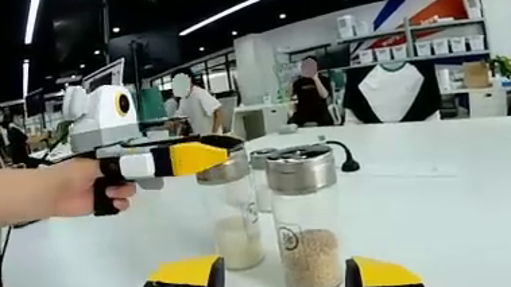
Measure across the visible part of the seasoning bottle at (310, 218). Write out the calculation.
True size ≈ 4.9 cm
Edge pixels: (275, 224), (338, 215)
Size in the image = √((338 - 275)² + (224 - 215)²) = 64 px
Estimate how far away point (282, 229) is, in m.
0.208
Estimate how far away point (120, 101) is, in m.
0.264
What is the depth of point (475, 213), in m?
0.278
